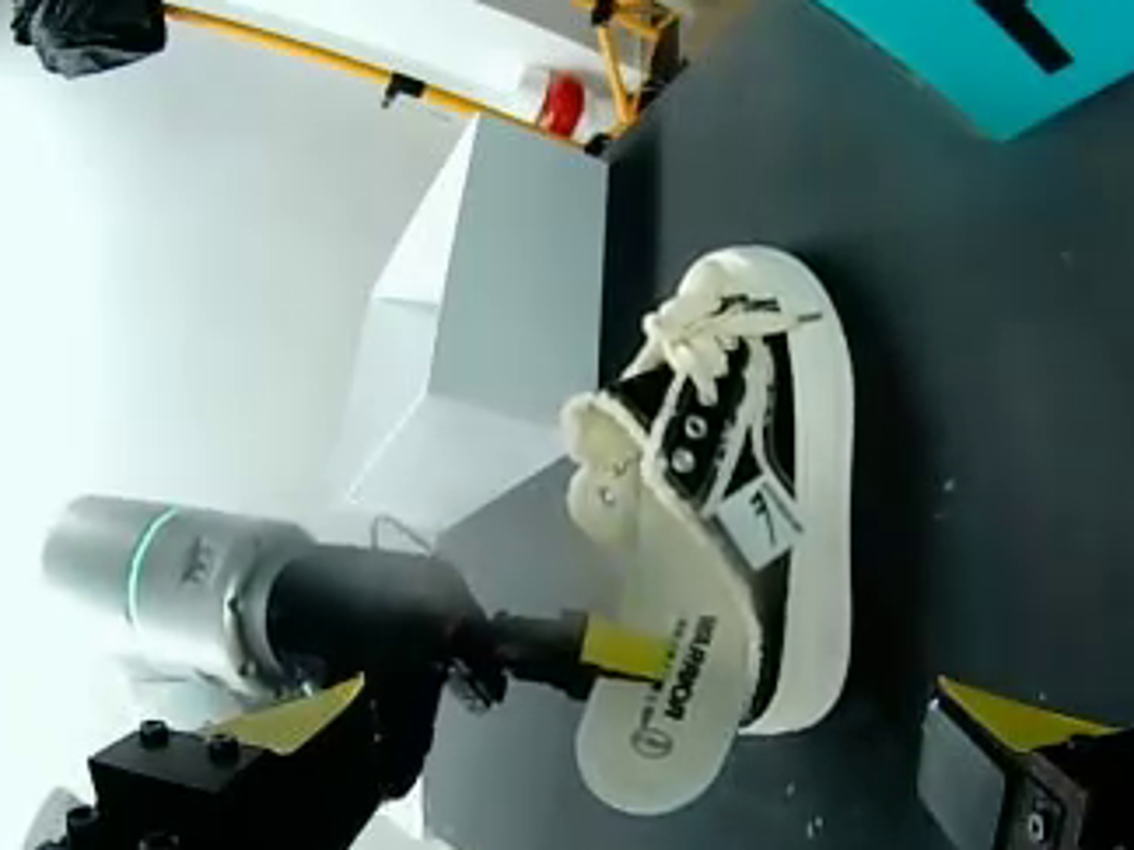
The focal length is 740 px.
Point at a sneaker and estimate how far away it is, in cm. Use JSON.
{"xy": [712, 449], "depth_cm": 31.7}
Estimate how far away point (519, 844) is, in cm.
55.3
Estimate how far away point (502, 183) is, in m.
0.607
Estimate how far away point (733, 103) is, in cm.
52.6
